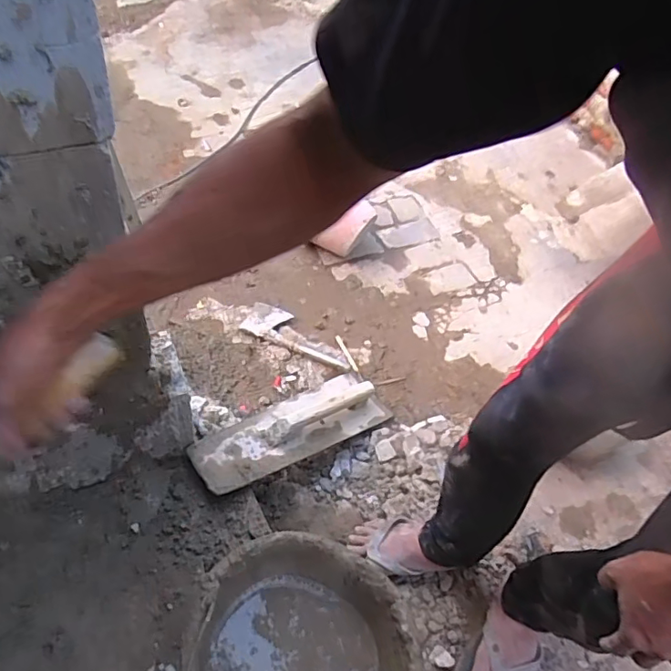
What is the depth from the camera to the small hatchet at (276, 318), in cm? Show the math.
Opposite edges: (241, 320), (352, 367)
Real size across the view ≈ 31.5 cm
Size in the image = sqrt((352 - 241)^2 + (367 - 320)^2) = 121 px
Focal length ≈ 530 px
Depth = focal length * real size / size in the image = 530 * 31.5 / 121 = 138.0 cm
